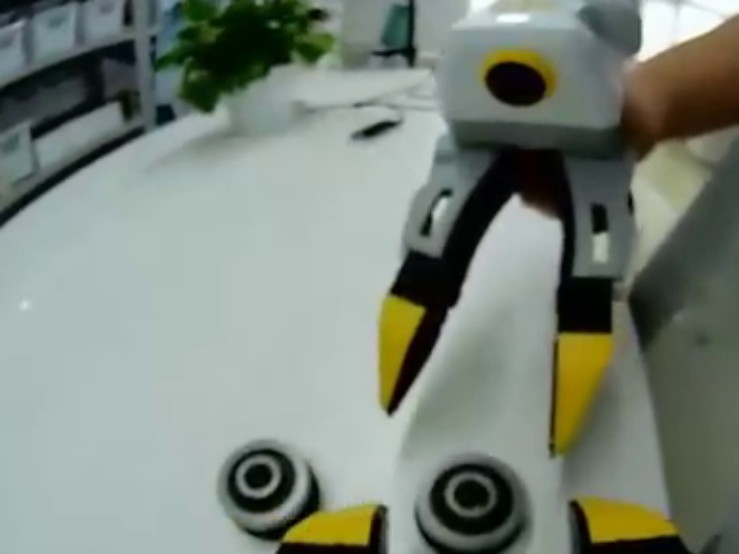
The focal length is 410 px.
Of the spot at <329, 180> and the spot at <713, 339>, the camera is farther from the spot at <329, 180>.
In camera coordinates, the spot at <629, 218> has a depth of 13.9cm.
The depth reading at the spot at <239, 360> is 23.5cm.
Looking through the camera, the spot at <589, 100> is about 12.6cm away.
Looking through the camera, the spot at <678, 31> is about 320.4cm away.
